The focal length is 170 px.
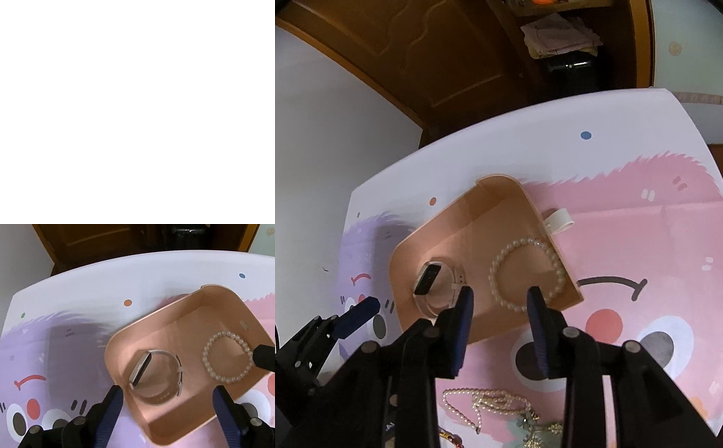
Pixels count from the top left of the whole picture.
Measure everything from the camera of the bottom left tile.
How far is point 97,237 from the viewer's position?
3.775ft

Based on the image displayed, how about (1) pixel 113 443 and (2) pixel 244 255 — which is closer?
(1) pixel 113 443

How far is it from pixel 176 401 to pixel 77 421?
13.4 centimetres

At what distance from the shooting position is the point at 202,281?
0.822 feet

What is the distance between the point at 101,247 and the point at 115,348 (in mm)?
1331

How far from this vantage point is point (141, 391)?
193mm

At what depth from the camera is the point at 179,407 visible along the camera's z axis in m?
0.18

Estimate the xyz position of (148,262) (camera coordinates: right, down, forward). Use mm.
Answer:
(17, -134, 281)

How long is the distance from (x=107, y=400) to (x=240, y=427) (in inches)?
3.14

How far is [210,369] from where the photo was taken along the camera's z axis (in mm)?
185

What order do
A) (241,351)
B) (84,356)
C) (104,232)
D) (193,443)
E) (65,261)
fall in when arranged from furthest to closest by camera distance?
(65,261)
(104,232)
(84,356)
(241,351)
(193,443)

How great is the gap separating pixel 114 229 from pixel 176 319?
1.23m

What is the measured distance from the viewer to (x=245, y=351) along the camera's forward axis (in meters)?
0.19

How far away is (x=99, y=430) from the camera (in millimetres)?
76

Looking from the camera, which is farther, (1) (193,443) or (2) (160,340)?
(2) (160,340)

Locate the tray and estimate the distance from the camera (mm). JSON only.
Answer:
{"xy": [221, 298], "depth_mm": 200}

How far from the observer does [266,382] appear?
170 mm

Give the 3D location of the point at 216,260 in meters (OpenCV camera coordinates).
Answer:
(0.143, -0.146, 0.267)
